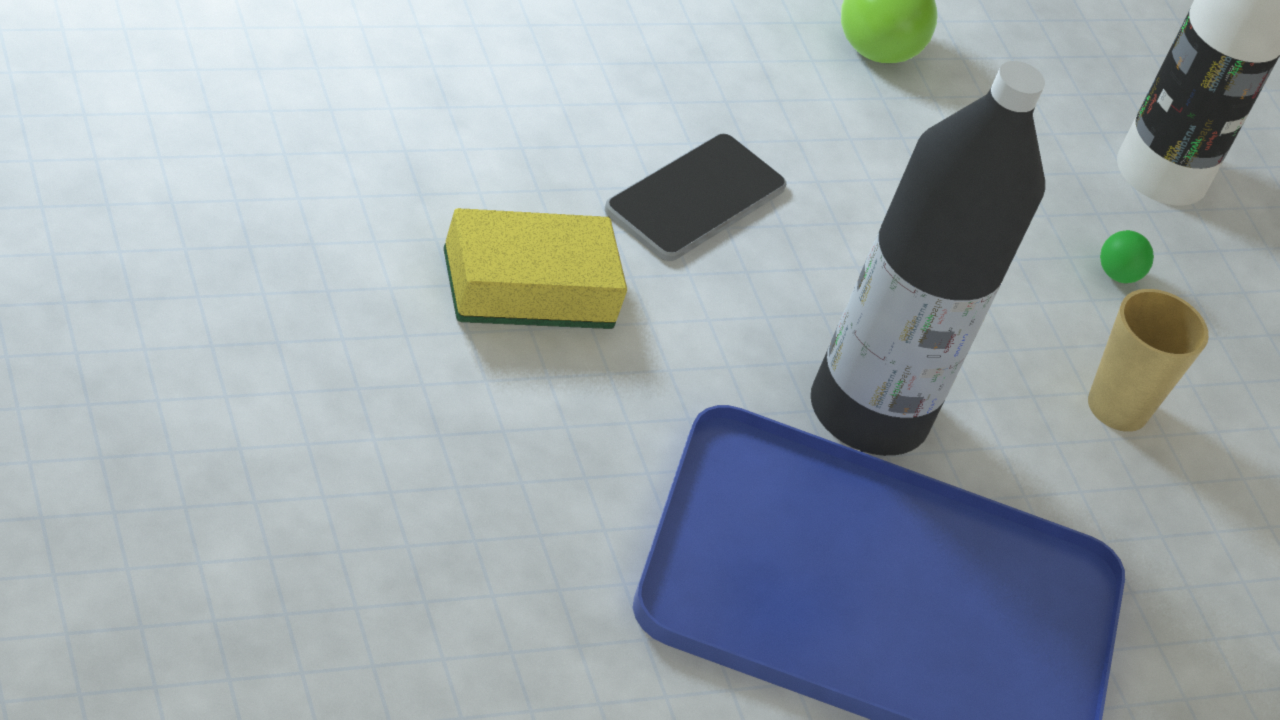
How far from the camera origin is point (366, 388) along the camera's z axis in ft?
6.27

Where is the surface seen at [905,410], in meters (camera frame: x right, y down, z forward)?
(0.180, 0.034, 1.956)

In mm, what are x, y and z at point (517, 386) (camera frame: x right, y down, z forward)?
(-82, 18, 1946)

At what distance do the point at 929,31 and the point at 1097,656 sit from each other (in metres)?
0.58

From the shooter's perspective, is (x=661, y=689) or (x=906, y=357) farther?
(x=906, y=357)

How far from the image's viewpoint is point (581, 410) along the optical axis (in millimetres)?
1946

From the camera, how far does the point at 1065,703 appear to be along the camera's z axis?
1.87m

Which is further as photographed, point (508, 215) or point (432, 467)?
point (508, 215)

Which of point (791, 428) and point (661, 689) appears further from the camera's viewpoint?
point (791, 428)

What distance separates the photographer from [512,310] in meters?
1.97

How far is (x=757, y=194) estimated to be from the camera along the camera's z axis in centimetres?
213.0

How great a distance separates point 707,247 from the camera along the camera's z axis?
2.09m

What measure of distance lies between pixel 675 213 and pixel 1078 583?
15.73 inches

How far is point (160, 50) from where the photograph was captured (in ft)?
6.84

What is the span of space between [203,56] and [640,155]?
327mm

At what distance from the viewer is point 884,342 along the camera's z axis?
191.8 centimetres

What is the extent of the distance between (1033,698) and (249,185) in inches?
25.33

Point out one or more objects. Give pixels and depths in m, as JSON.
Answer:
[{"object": "cup", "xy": [1145, 357], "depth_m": 2.004}, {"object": "ball", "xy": [1126, 256], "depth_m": 2.150}]
